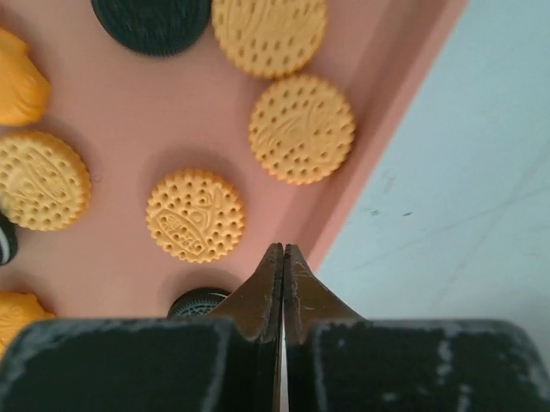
Seen from the wrist camera, if the orange cookie at 196,219 were carried over to a box held by the gripper, which way would the orange cookie at 196,219 move, right or left? Right.
To nudge the orange cookie at 196,219 with the gripper, which way should the gripper head, right or left, from the camera's view? Left.
If this photo were flipped upside down, would the black cookie at 155,26 appear above the orange cookie at 196,219? No.
For the slowest grab of the pink tray at 148,115, should the gripper parked at the left or right edge of the picture be used? Right.
